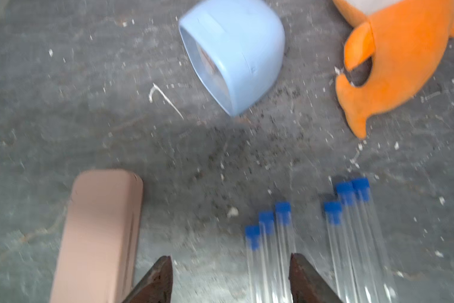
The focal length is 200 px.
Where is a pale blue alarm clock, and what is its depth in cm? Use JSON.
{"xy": [232, 34], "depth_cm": 16.6}
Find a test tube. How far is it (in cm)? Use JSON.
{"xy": [379, 257], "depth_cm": 19.2}
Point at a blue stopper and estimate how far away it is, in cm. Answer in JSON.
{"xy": [252, 230], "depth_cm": 21.0}
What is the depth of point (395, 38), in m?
0.198
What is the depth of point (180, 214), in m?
0.228
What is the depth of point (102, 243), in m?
0.200
